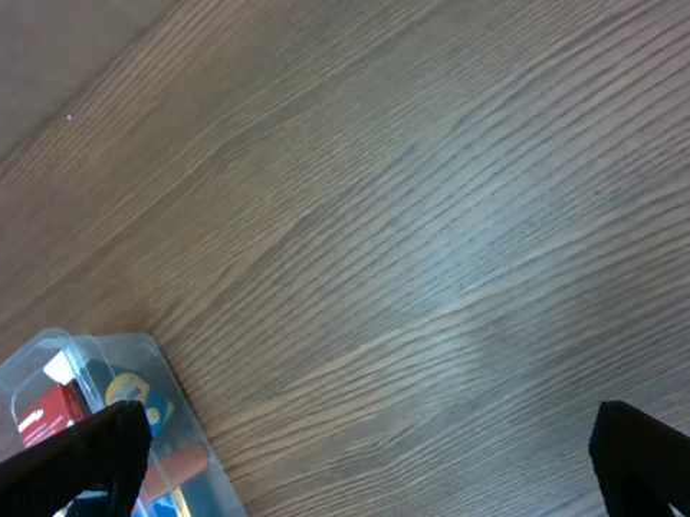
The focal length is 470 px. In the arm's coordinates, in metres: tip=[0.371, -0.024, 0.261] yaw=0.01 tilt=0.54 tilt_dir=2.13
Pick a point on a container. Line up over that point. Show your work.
Container: pixel (62, 358)
Where the gripper would land: (472, 310)
Error right in the picture ≈ -0.312 m
Error up in the picture ≈ -0.040 m
Picture right, in the arm's axes = (cos(yaw), sin(yaw)) = (cos(0.01), sin(0.01)) = (1.000, 0.010)
Picture up, in the arm's axes = (-sin(yaw), cos(yaw)) = (-0.010, 1.000)
Move = error right × picture right + error up × picture up = -0.312 × (1.000, 0.010) + (-0.040) × (-0.010, 1.000) = (-0.312, -0.043) m
New position = tip + move = (0.371, -0.024) + (-0.312, -0.043) = (0.059, -0.067) m
Distance to move = √((-0.312)² + (-0.043)²) = 0.315 m
Lined up to begin with (within 0.02 m)? 0.315 ≥ 0.02, so no
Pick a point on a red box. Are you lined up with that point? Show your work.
Red box: pixel (59, 410)
Where the gripper would land: (472, 310)
Error right in the picture ≈ -0.332 m
Error up in the picture ≈ -0.088 m
Picture right, in the arm's axes = (cos(yaw), sin(yaw)) = (cos(0.01), sin(0.01)) = (1.000, 0.010)
Picture up, in the arm's axes = (-sin(yaw), cos(yaw)) = (-0.010, 1.000)
Move = error right × picture right + error up × picture up = -0.332 × (1.000, 0.010) + (-0.088) × (-0.010, 1.000) = (-0.331, -0.091) m
New position = tip + move = (0.371, -0.024) + (-0.331, -0.091) = (0.040, -0.115) m
Distance to move = √((-0.331)² + (-0.091)²) = 0.343 m
Lined up (within 0.02 m)? 0.343 ≥ 0.02, so no
